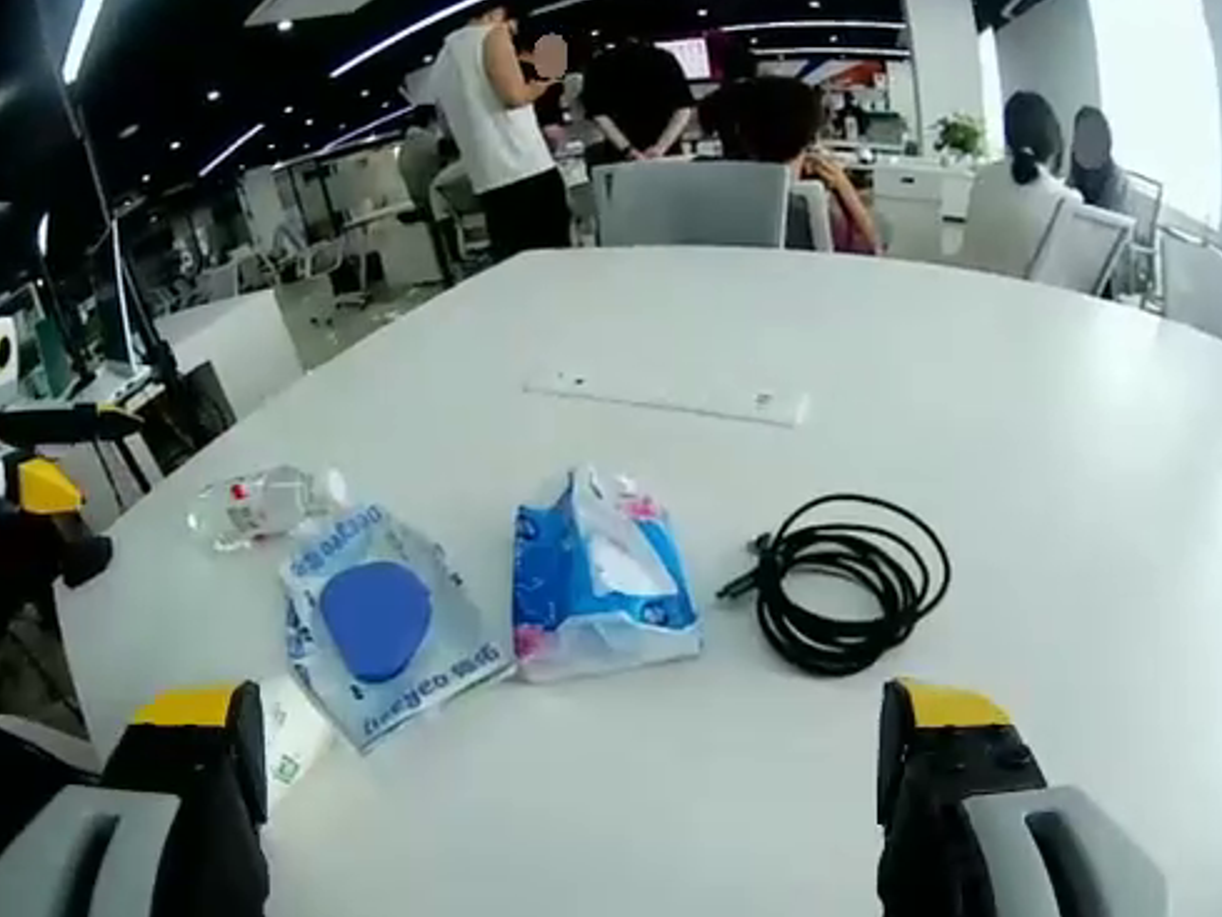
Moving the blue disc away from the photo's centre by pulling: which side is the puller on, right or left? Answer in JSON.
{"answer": "left"}
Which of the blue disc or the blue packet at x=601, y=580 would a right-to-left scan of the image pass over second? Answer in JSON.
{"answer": "the blue disc"}
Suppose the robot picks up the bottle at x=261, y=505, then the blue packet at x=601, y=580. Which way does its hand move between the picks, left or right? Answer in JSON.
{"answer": "right"}
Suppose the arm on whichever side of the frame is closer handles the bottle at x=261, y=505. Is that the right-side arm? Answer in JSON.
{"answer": "no"}
